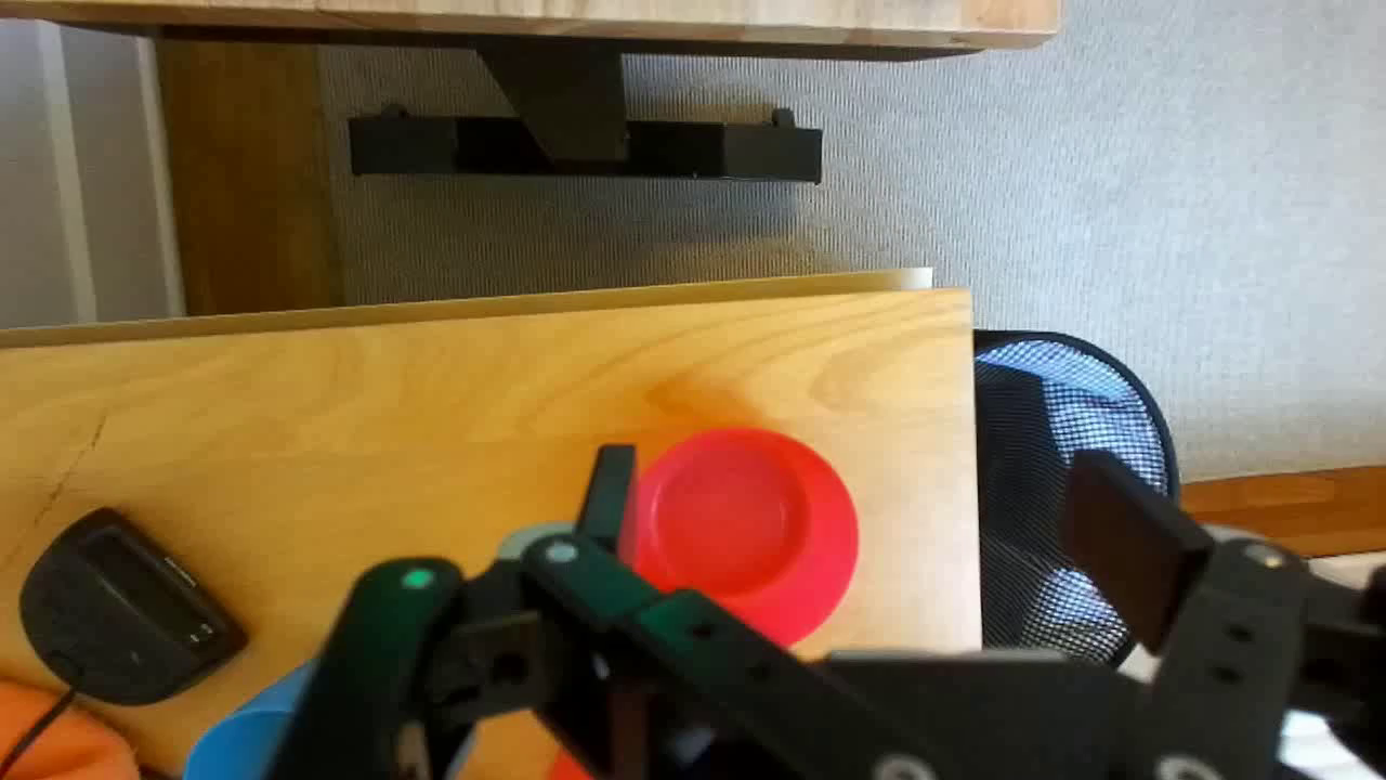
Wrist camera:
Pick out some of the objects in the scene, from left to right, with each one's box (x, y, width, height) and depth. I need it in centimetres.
black electronic device: [19, 508, 227, 197], 39.4 cm
red plate: [620, 429, 238, 218], 39.9 cm
black mesh basket: [975, 330, 204, 335], 85.0 cm

